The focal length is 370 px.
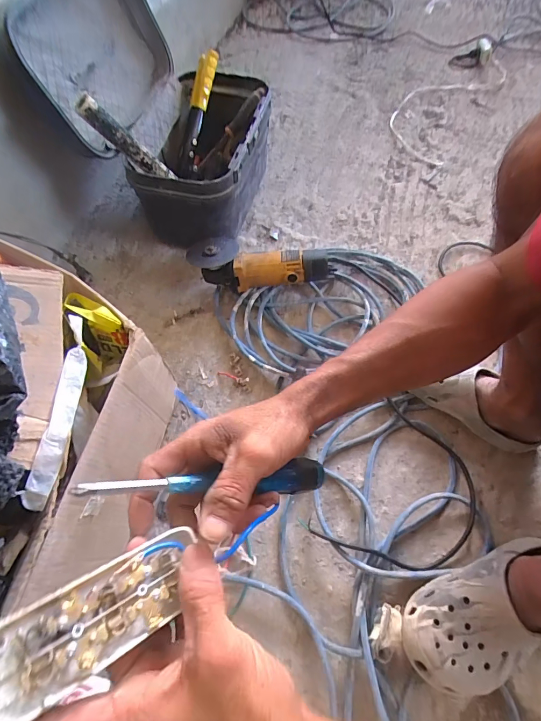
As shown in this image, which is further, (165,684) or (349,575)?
(349,575)

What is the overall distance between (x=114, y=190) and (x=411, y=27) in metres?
1.040

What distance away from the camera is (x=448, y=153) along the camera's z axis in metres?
0.885

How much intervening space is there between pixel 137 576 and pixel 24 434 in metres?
0.208

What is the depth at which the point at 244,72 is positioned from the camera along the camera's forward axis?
35.57 inches

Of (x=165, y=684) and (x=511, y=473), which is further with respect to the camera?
(x=511, y=473)

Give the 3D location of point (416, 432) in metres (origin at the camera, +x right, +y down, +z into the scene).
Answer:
(0.236, 0.116, 0.594)

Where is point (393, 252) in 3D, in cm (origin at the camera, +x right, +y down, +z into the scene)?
(25.7, -22.5, 76.7)

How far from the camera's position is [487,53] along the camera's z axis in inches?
40.93

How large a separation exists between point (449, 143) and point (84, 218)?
874 mm

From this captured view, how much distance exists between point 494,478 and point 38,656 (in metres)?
0.585

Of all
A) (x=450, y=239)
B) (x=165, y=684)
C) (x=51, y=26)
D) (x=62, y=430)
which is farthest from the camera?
(x=450, y=239)

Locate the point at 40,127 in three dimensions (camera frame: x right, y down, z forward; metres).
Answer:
(-0.380, -0.385, 0.606)

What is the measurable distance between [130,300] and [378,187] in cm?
60.5

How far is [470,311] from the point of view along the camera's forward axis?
301 millimetres

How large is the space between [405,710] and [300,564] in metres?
0.194

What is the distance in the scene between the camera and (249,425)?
0.845ft

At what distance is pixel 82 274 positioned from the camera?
0.695m

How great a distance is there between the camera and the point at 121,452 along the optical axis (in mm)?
434

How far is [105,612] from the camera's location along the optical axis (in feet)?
0.647

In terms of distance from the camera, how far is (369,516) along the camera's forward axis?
0.541 meters

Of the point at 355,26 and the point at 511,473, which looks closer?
the point at 511,473

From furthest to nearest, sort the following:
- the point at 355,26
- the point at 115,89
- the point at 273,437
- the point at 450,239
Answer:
1. the point at 355,26
2. the point at 450,239
3. the point at 115,89
4. the point at 273,437
